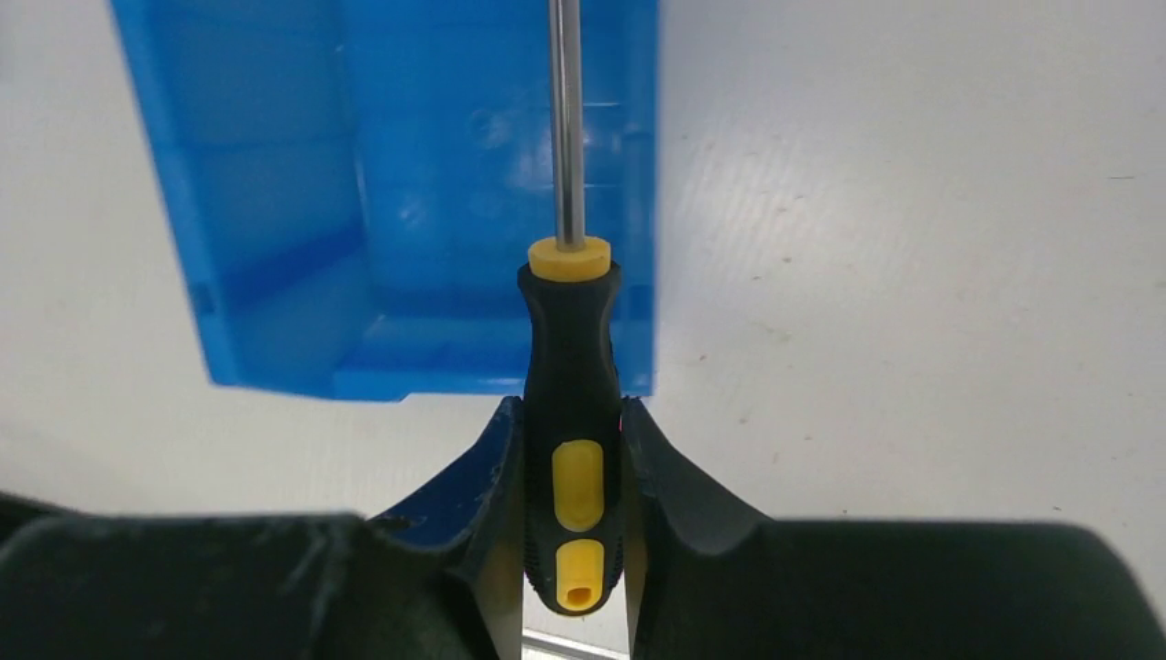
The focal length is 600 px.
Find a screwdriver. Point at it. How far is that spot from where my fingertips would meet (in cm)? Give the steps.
Where the fingertips would meet: pixel (578, 406), depth ~ 14.9 cm
Screwdriver: pixel (568, 278), depth ~ 12.5 cm
Forward = object depth - fingertip depth = 12.5 - 14.9 = -2.4 cm
Right of the fingertips ~ -0.2 cm
Down from the fingertips ~ -3.0 cm
Distance = sqrt(forward**2 + right**2 + down**2) = sqrt((-2.4)**2 + (-0.2)**2 + (-3.0)**2) = 3.8 cm
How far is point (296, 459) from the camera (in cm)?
35.0
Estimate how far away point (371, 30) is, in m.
0.259
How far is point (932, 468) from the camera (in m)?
0.316
